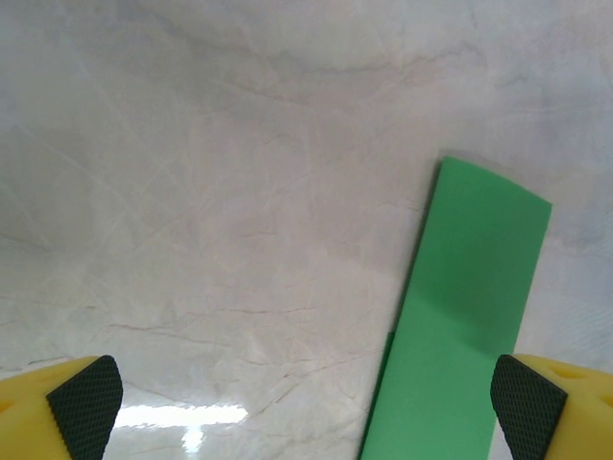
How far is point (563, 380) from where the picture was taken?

0.075 metres

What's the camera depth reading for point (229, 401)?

0.162 metres

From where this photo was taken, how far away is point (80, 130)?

0.118 metres

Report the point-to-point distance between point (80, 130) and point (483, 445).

0.294 metres

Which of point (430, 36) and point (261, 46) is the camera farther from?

point (430, 36)

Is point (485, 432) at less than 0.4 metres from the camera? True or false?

true

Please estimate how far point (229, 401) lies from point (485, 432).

0.190 metres

